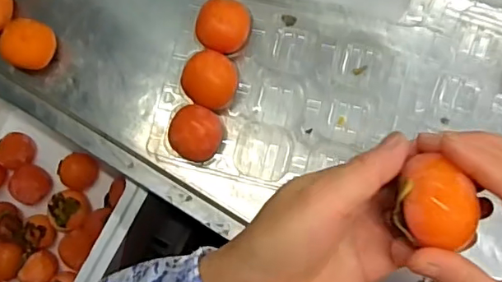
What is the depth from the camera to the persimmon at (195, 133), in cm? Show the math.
Edge pixels: (195, 104), (196, 163)
Real size parallel to the image plane ~ 5.7 cm
Apparent size = sqrt((196 - 195)**2 + (163 - 104)**2) = 59 px
Focal length ~ 530 px
Distance from the camera = focal length * real size / apparent size = 530 * 5.7 / 59 = 51.2 cm
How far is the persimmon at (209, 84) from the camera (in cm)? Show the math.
Edge pixels: (210, 50), (210, 110)
Real size parallel to the image plane ~ 5.9 cm
Apparent size = 110 - 50 = 60 px
Distance from the camera = focal length * real size / apparent size = 530 * 5.9 / 60 = 52.1 cm
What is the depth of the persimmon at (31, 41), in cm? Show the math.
Edge pixels: (0, 44), (57, 44)
Real size parallel to the image plane ~ 6.2 cm
Apparent size = 57 - 0 = 57 px
Distance from the camera = focal length * real size / apparent size = 530 * 6.2 / 57 = 57.6 cm
